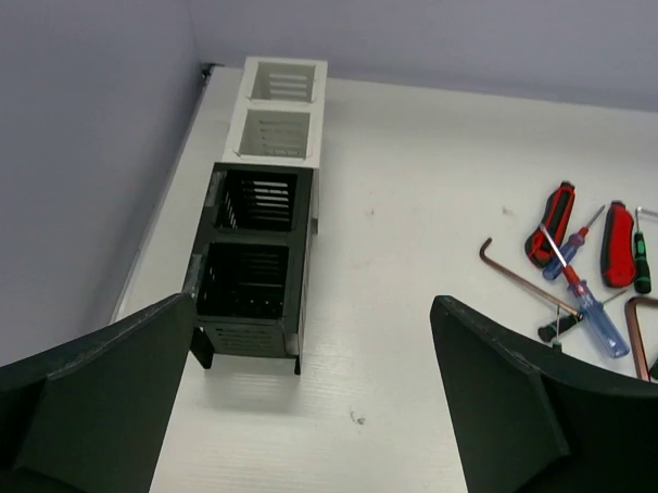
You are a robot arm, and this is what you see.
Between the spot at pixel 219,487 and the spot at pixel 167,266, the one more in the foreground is the spot at pixel 219,487.
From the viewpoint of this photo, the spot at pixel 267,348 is 43.1 centimeters away.
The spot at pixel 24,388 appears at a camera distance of 6.8 centimeters.
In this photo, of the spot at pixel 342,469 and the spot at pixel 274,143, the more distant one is the spot at pixel 274,143.
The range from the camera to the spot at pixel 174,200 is 58.7 centimeters.
